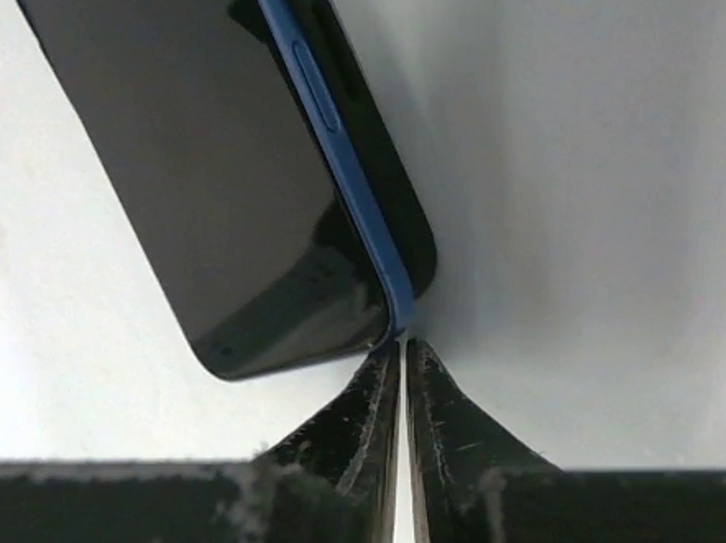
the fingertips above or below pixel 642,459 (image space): above
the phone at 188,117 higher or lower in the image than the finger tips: higher
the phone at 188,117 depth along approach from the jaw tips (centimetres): 4.6
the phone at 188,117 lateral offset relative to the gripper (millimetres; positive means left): +48
